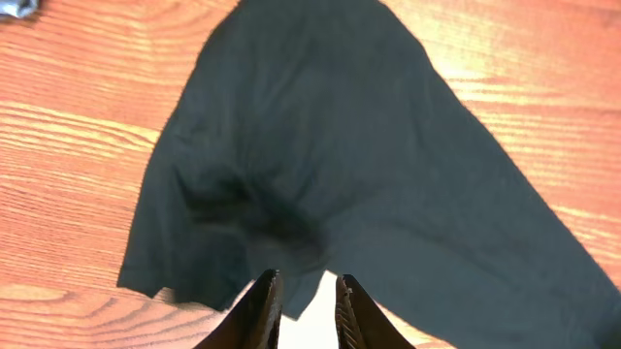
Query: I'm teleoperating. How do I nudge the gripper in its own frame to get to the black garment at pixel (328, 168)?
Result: 1.7 cm right, 5.7 cm down and 21.0 cm forward
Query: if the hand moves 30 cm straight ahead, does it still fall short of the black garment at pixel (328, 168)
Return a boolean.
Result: false
